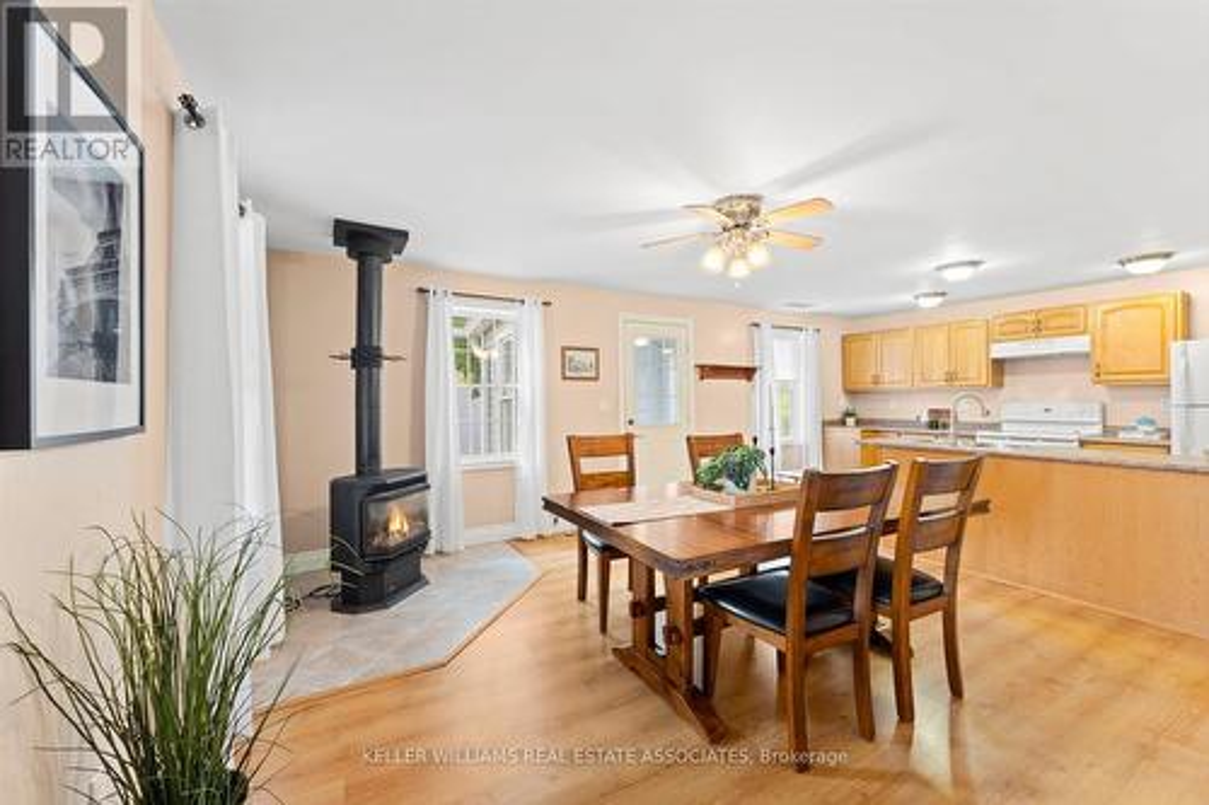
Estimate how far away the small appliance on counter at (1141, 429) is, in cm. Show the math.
Edges: (1116, 432), (1166, 436)
True size ≈ 41.9 cm
Apparent size = √((1166 - 1116)² + (436 - 432)²) = 50 px
Focal length ≈ 520 px
Distance = focal length × true size / apparent size = 520 × 41.9 / 50 = 435.8 cm
